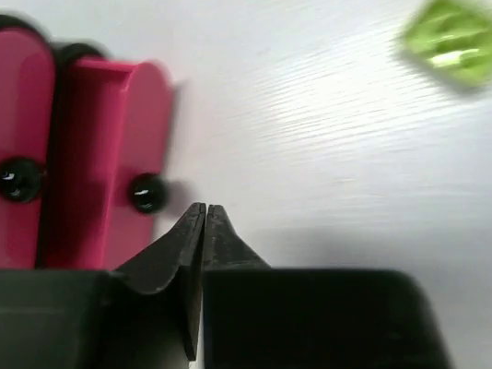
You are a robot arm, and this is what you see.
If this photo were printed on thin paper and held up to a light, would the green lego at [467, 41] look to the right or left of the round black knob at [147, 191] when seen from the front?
right
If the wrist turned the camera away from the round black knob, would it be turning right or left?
right
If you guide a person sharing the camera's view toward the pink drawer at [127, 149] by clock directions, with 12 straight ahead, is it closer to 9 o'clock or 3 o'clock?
9 o'clock
